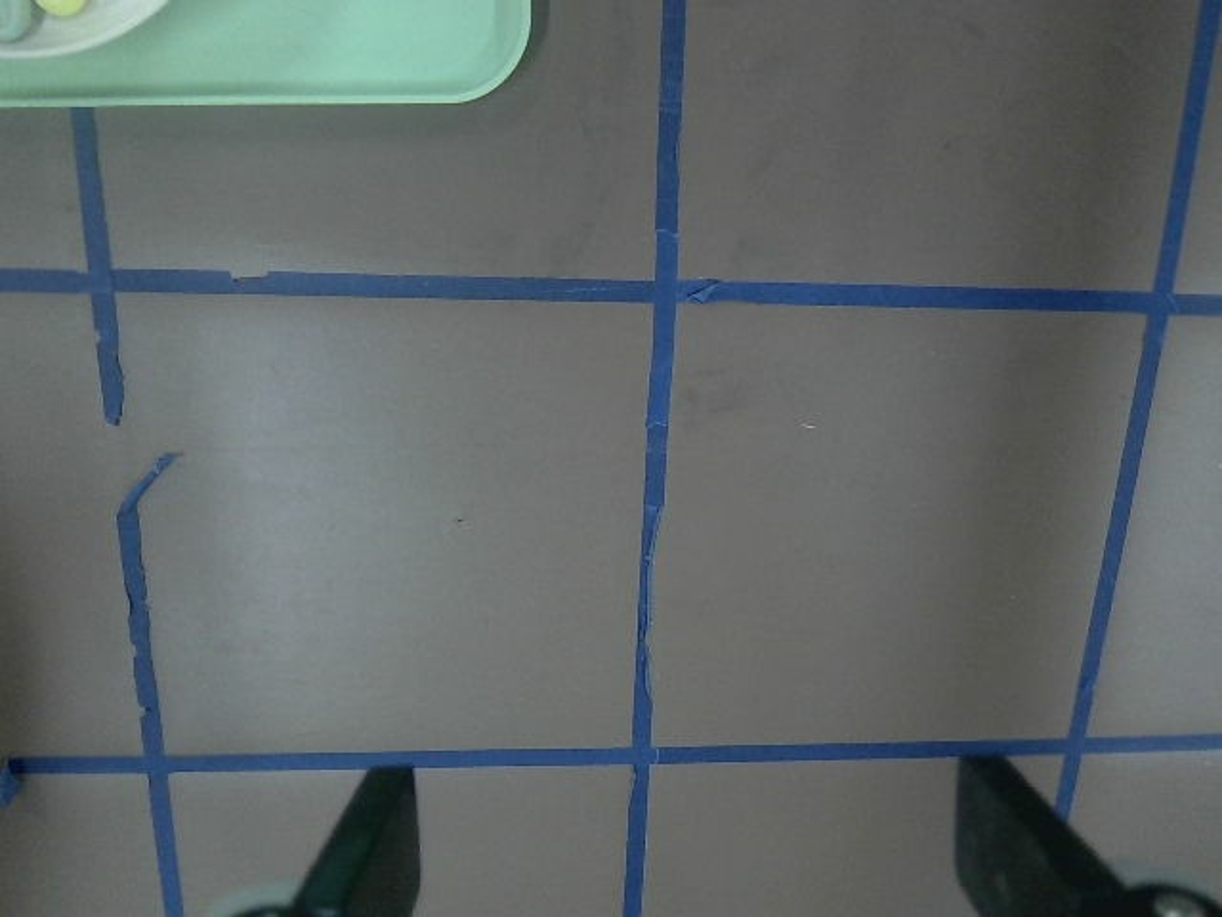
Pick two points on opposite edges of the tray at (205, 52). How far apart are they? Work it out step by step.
Actual span ≈ 18.0 cm
Opposite edges: (74, 54), (523, 49)
Span in pixels = sqrt((523 - 74)^2 + (54 - 49)^2) = 449 px
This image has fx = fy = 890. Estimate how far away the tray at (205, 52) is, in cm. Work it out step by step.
Distance = focal length * actual span / span in pixels = 890 * 18.0 / 449 = 35.7 cm
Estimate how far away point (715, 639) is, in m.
0.449
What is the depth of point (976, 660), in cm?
46.5
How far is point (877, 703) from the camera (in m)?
0.467
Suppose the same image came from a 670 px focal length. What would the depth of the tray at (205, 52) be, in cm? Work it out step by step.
Distance = focal length * actual span / span in pixels = 670 * 18.0 / 449 = 26.9 cm
